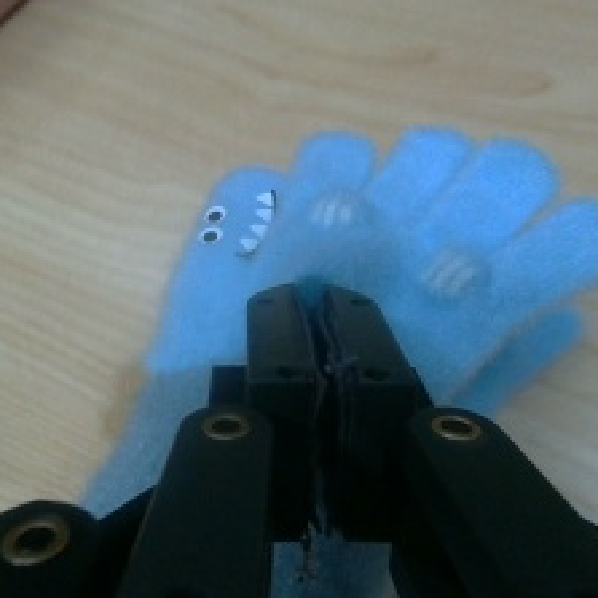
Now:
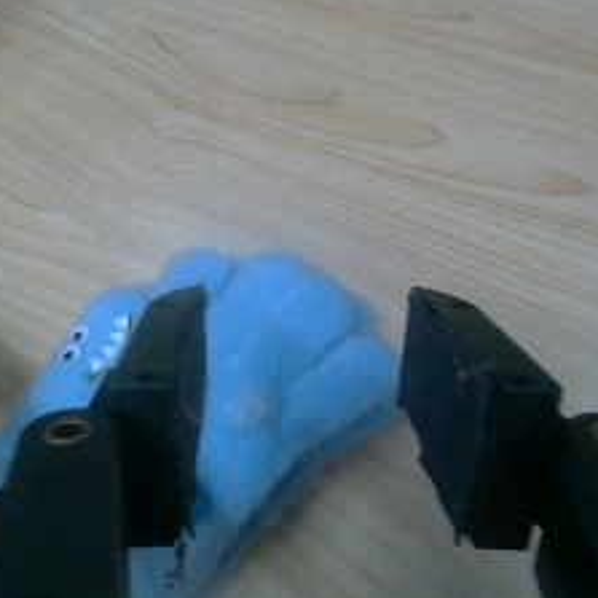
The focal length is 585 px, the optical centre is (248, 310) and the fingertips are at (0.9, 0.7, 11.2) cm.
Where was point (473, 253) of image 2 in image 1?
out of view
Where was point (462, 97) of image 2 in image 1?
[563, 44]
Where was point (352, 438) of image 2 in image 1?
[541, 356]
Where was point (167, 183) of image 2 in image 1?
[279, 147]
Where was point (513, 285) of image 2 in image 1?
out of view
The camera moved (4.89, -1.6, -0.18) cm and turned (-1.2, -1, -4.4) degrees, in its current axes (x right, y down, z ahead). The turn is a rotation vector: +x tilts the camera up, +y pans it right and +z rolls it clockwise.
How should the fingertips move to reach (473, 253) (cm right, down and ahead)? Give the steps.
Match in image 1: out of view, so can't triangulate
Depth ≈ 18.0 cm
Right of the camera = (x − centre x) × depth / focal length = (473 − 248) × 18.0 / 585 = 6.9 cm
Down from the camera = (y − centre y) × depth / focal length = (253 − 310) × 18.0 / 585 = -1.8 cm
From the fingertips = (right, down, depth) − fingertips = (6.9, -1.8, 18.0) − (0.9, 0.7, 11.2) = (6.0, -2.5, 6.8) cm
If I closed now, would that point be between the fingertips? no
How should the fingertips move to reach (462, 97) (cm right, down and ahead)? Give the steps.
Match in image 1: (563, 44)
Lens distortion: small
With the camera's turn undone = (563, 44) rotated by (1.2, 1, 4.4) degrees = (600, 52)
Shift in x = 600 − 462 = 138 px
Pixels from centre = 600 − 248 = 352 px
Depth = (focal length × move right − pixels from centre × move ahead) / shift = (585 × 4.89 − 352 × (-0.18)) / 138 = (2860.65 − (-63.36)) / 138 = 2924.01 / 138 = 21.2 cm
Right of the camera = (x − centre x) × depth / focal length = (462 − 248) × 21.2 / 585 = 7.8 cm
Down from the camera = (y − centre y) × depth / focal length = (97 − 310) × 21.2 / 585 = -7.7 cm
From the fingertips = (right, down, depth) − fingertips = (7.8, -7.7, 21.2) − (0.9, 0.7, 11.2) = (6.9, -8.4, 10.0) cm
If I closed now, would that point be between the fingertips? no
